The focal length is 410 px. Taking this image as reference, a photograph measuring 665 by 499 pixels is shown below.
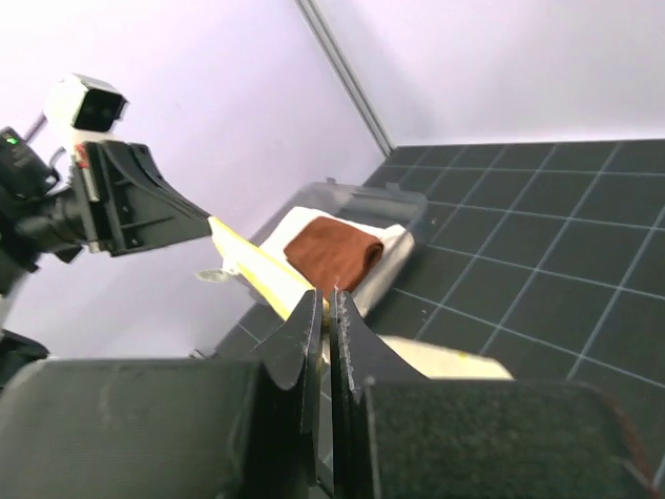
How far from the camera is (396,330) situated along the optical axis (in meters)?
0.663

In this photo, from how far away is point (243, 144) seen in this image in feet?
3.047

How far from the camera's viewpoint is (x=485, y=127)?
880mm

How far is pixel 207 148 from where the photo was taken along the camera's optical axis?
88.6 centimetres

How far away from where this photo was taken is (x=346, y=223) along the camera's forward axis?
2.881 ft

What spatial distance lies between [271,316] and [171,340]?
0.239 meters

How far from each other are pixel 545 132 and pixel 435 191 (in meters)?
0.236

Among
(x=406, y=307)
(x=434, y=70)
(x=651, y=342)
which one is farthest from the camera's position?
(x=434, y=70)

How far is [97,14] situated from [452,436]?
0.930 metres

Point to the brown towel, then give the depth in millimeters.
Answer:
[333, 252], 829 millimeters

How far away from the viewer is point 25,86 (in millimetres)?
694

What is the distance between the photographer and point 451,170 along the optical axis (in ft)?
2.936

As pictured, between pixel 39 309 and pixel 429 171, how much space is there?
0.839 meters

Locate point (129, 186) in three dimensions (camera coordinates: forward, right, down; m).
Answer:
(0.361, -0.178, -0.055)

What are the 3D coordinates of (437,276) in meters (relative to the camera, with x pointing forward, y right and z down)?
(0.695, 0.178, 0.046)

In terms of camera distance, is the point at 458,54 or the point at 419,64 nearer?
the point at 458,54

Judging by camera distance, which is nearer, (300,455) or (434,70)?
(300,455)

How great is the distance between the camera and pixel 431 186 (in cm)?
89.3
